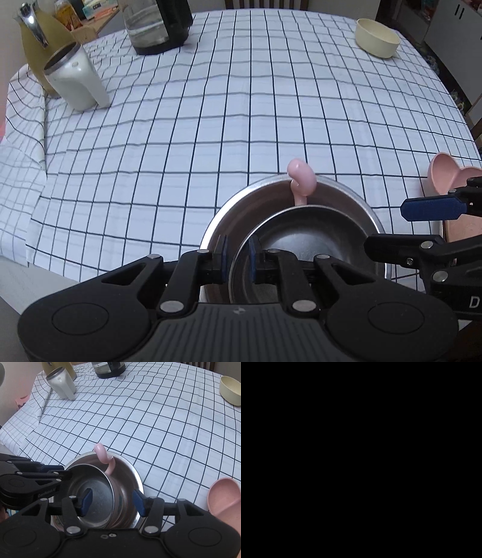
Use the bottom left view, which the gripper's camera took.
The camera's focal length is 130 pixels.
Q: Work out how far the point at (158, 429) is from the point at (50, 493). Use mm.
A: The estimated distance from the point at (50, 493) to the point at (158, 429) is 283mm.
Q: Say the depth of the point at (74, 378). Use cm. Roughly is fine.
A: The camera sees the point at (74, 378) at a depth of 57cm.
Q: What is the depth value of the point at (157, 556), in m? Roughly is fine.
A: The point at (157, 556) lies at roughly 0.04m from the camera.
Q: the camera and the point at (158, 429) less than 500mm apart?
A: yes
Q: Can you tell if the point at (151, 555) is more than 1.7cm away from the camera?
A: yes
